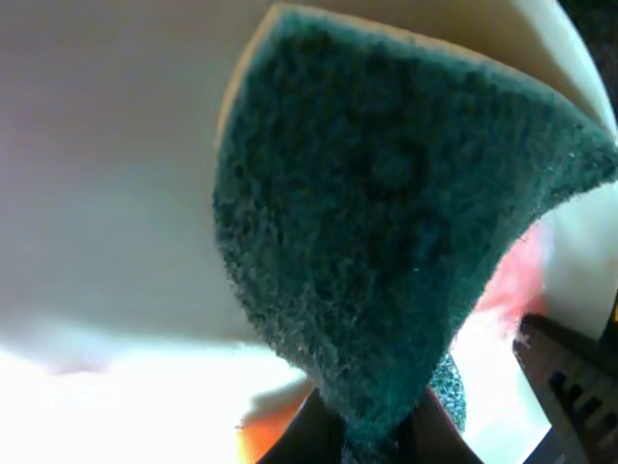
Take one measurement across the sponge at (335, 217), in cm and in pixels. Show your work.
Physical size ~ 6.0 cm
Edge pixels: (248, 316), (480, 55)
Size in pixels = sqrt((480 - 248)**2 + (316 - 55)**2) = 349 px
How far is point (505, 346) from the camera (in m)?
0.12
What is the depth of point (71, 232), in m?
0.07
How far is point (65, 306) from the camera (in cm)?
7.7
